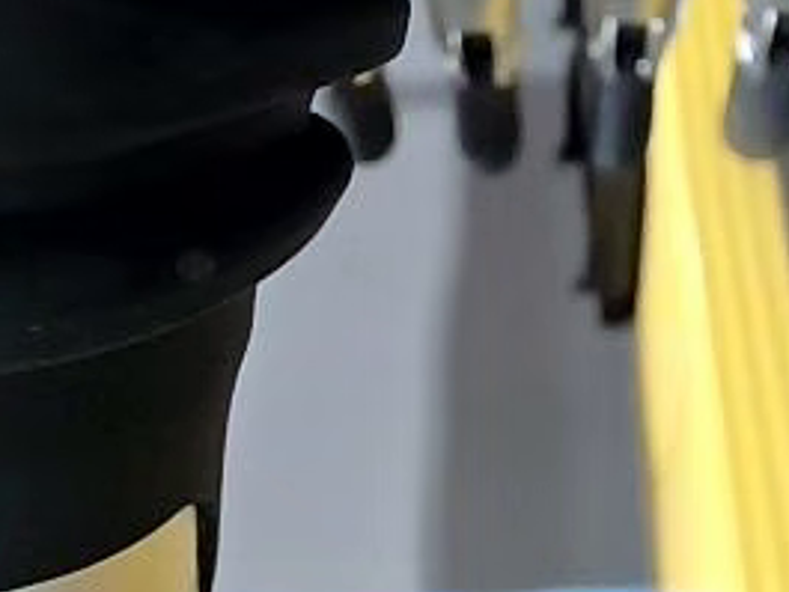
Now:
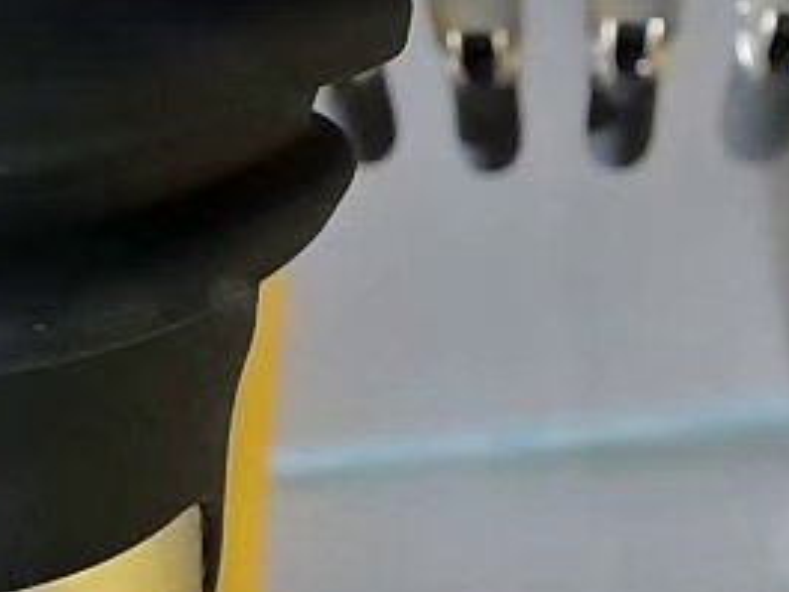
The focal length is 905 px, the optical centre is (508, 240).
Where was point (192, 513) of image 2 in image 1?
on the gripper
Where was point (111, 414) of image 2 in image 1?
on the gripper
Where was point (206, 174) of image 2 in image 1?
on the gripper
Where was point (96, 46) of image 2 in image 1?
on the gripper
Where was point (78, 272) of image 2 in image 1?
on the gripper
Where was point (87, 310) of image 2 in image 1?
on the gripper
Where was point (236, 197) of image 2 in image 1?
on the gripper
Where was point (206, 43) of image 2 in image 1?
on the gripper
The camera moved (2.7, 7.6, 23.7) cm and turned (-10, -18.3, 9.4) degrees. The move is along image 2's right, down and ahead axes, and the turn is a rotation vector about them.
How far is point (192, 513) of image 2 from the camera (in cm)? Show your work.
Same point in image 1: it moves with the camera, so can't triangulate
Depth ≈ 8.6 cm
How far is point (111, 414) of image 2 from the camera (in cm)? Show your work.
Same point in image 1: it moves with the camera, so can't triangulate
Depth ≈ 7.2 cm
